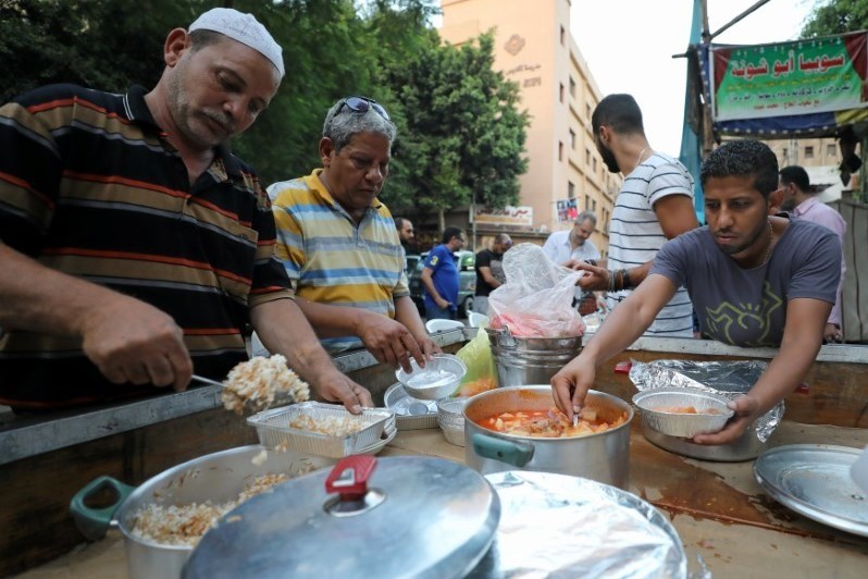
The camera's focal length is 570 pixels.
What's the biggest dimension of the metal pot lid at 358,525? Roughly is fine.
30cm

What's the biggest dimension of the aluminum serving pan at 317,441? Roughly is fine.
25cm

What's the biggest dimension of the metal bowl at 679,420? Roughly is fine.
20cm

